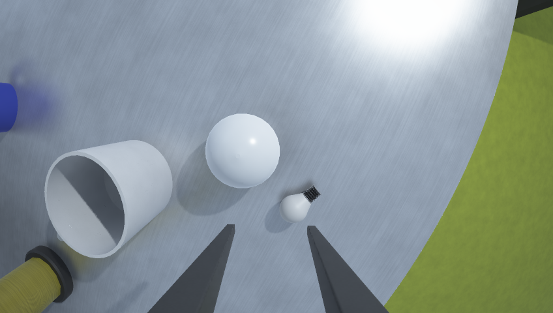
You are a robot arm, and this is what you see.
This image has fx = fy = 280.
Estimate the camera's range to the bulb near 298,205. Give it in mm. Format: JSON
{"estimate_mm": 267}
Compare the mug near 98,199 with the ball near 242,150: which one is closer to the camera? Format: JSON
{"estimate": "ball"}
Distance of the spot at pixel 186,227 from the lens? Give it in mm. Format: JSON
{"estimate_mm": 296}
